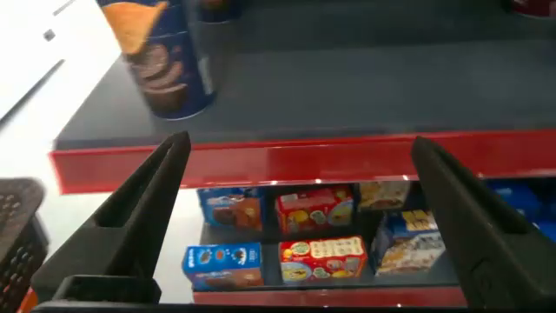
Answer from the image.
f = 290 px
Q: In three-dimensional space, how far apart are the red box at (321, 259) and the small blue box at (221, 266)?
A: Around 167 millimetres.
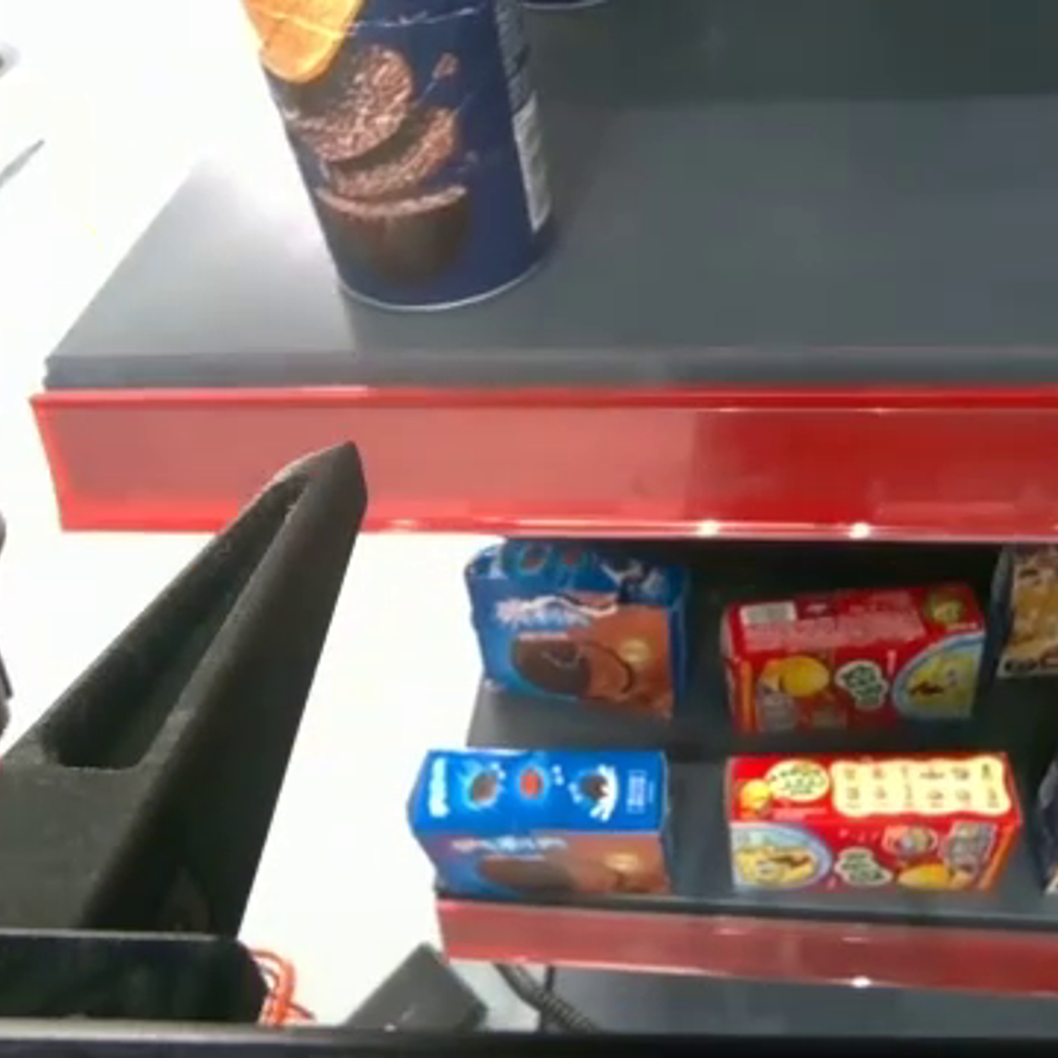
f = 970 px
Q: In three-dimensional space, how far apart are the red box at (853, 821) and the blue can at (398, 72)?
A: Around 392 millimetres.
